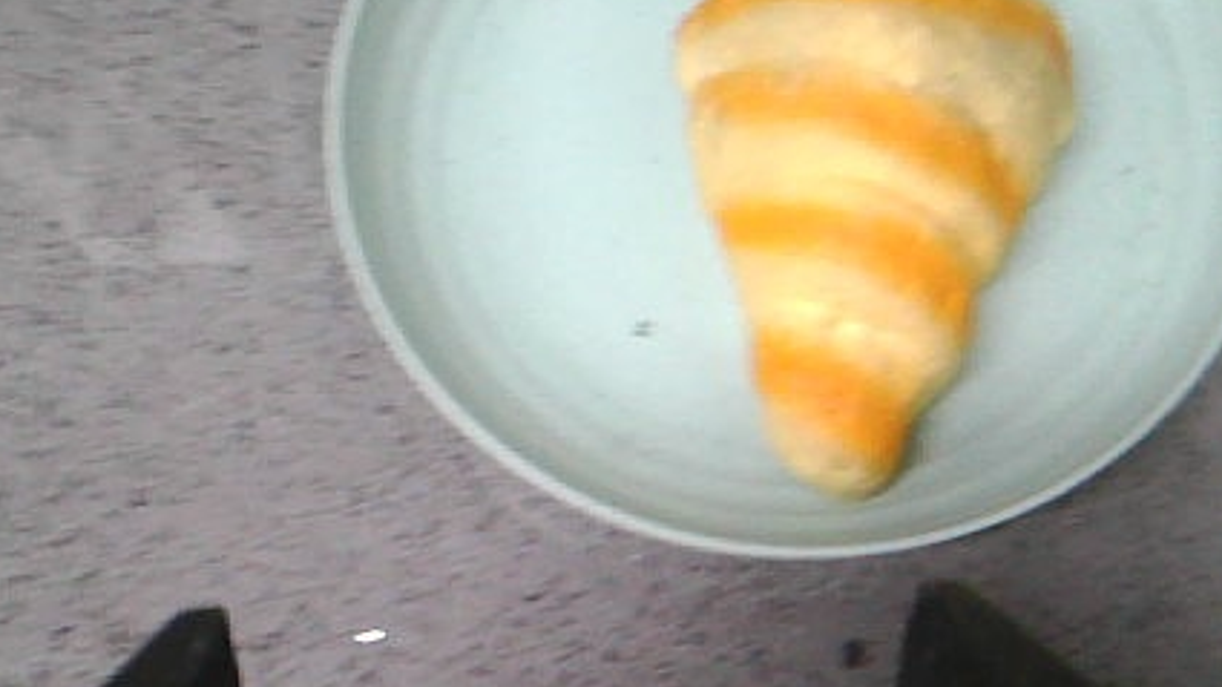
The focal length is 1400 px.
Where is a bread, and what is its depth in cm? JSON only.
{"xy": [875, 67], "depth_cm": 27.8}
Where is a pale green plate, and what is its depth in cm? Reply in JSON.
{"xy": [530, 248], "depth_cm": 31.7}
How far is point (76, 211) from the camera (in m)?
0.33
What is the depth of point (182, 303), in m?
0.32
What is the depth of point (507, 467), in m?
0.30
